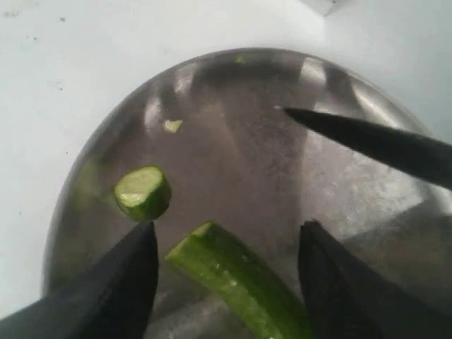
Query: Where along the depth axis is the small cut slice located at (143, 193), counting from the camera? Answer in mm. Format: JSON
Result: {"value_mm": 172}
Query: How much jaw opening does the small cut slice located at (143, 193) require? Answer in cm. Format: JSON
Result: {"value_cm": 2.7}
